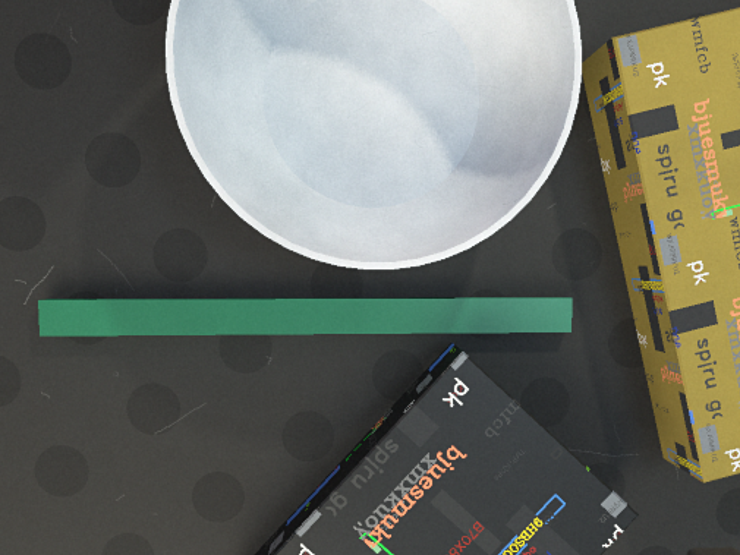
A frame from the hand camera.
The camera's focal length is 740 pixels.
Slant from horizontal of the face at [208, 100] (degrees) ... 68
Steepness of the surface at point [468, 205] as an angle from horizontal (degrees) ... 60
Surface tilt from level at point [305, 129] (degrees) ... 0
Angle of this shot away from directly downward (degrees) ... 2
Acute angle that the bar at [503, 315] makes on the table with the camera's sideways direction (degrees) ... 0
